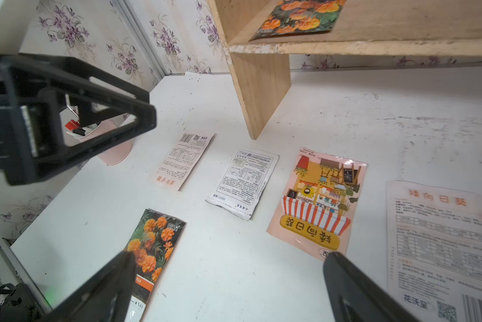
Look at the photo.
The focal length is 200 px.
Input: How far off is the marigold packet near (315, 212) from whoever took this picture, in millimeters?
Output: Depth: 326 mm.
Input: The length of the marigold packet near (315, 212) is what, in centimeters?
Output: My estimate is 17.1 cm.
